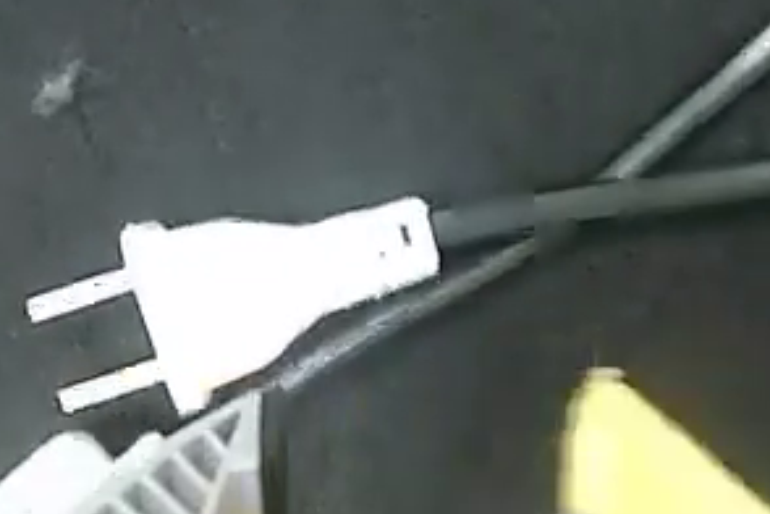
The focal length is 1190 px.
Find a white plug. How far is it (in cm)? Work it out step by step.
Position in the image: (229, 289)
Endpoints: (227, 220), (242, 377)
Apparent size = sqrt((242 - 227)^2 + (377 - 220)^2) = 158 px
Real size ≈ 2.1 cm
Depth = focal length * real size / apparent size = 1190 * 2.1 / 158 = 15.8 cm
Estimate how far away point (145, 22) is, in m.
0.163
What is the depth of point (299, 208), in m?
0.164
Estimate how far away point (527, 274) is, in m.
0.165
